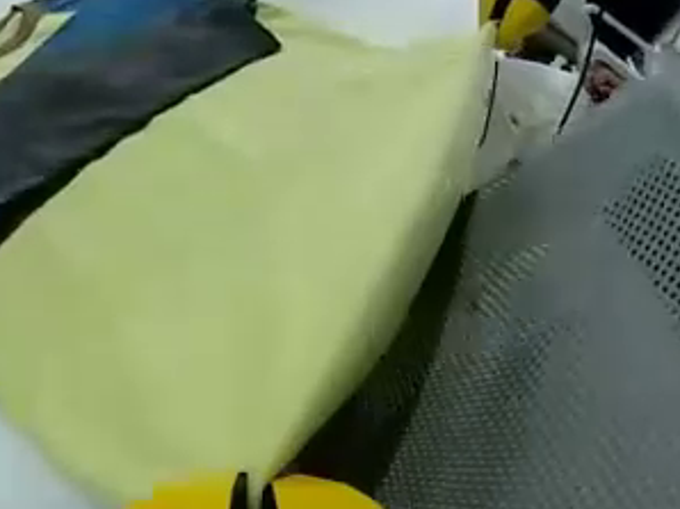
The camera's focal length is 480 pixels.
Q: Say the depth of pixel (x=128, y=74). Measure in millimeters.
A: It's 286 millimeters away.
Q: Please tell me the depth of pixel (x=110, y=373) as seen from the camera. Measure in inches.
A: Looks like 6.9 inches.
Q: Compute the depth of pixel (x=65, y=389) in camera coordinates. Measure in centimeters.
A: 16.8 centimeters or so.
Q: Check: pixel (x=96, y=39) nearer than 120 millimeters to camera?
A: no
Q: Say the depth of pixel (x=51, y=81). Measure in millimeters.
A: About 269 millimeters.
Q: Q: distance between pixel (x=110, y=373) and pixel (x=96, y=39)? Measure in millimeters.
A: I get 262 millimeters.
